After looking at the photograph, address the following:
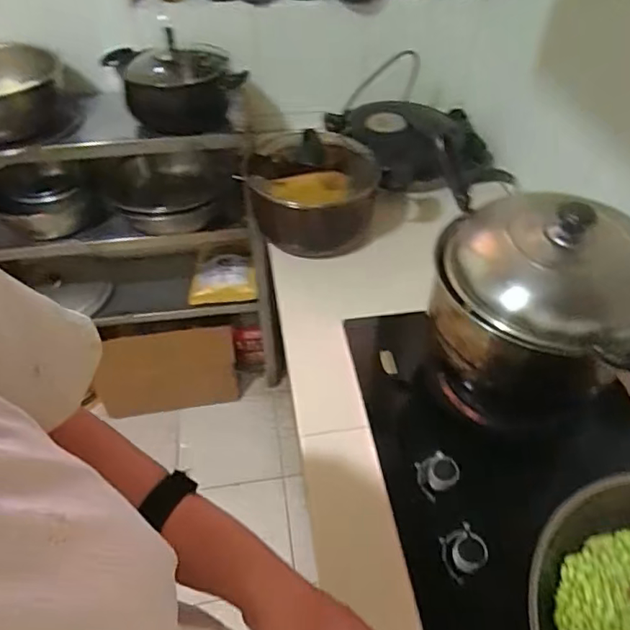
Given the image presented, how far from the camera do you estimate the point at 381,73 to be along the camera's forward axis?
44.10 inches

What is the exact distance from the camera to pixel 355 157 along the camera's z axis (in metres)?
1.052

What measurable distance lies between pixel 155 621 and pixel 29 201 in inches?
44.14

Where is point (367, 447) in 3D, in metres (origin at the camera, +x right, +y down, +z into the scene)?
(0.076, 0.189, 0.754)

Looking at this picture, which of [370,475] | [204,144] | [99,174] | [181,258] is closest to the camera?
[370,475]

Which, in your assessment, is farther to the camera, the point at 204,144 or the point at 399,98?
the point at 399,98

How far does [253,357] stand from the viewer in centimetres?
159.1

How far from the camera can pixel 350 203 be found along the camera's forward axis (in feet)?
2.993

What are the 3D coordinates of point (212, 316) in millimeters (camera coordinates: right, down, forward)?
(-263, 4, 1385)

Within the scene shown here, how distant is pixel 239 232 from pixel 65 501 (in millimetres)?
1009

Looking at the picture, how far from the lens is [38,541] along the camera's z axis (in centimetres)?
20.0

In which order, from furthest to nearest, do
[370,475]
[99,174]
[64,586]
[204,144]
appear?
[99,174], [204,144], [370,475], [64,586]

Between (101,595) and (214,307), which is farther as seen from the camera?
(214,307)

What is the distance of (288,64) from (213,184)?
0.303 metres

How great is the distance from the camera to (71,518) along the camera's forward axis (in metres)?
0.216

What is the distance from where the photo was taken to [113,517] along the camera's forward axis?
0.776 feet

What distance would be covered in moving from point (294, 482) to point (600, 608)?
1.017 meters

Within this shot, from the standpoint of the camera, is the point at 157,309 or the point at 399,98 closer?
the point at 399,98

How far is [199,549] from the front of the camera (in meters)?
0.390

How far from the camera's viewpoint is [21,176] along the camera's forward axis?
1.185m

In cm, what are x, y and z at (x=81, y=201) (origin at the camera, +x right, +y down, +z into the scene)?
(-50.3, -24.4, 117.7)

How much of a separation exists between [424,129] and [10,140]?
0.801 meters

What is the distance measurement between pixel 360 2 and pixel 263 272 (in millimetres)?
629
